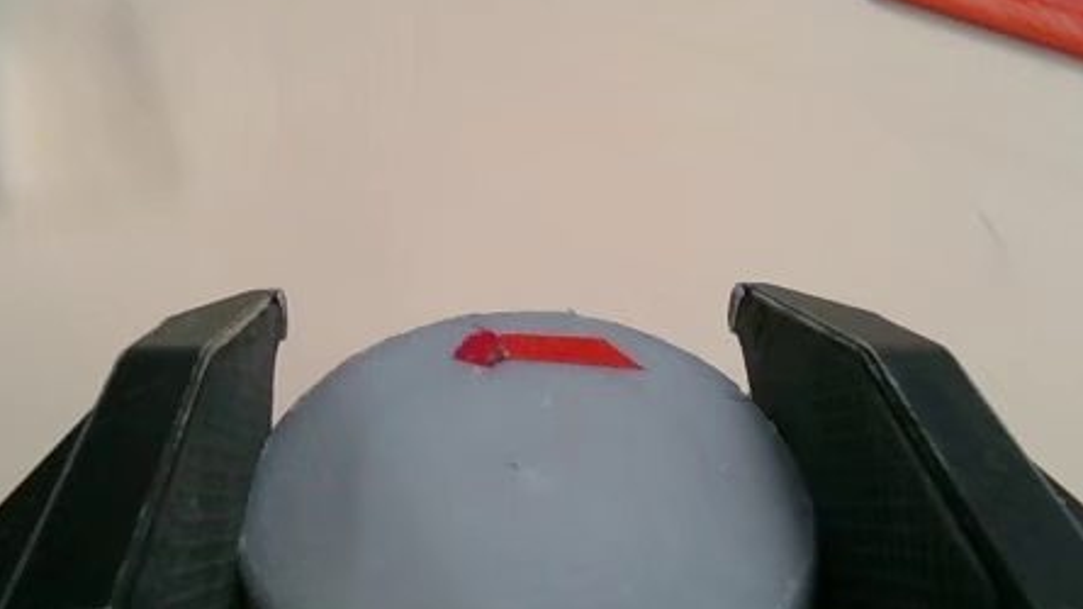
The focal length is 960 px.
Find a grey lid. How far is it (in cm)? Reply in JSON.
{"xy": [531, 556], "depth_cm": 7.0}
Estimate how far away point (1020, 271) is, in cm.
19.7
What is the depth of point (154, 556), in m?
0.060
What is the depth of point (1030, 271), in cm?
19.7
